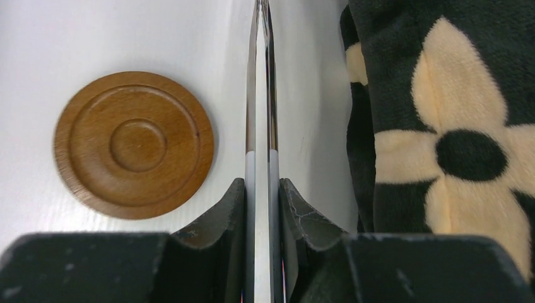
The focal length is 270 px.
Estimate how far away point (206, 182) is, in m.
0.219
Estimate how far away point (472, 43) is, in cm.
13.3
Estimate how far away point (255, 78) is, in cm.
23.1
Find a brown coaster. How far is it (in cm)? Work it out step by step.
Location: (134, 142)
Opposite edges: (54, 145), (213, 145)
Span in the image = 213 − 54 = 159 px
Actual span ≈ 11.0 cm
Depth = focal length × actual span ÷ span in the image = 270 × 11.0 ÷ 159 = 18.7 cm
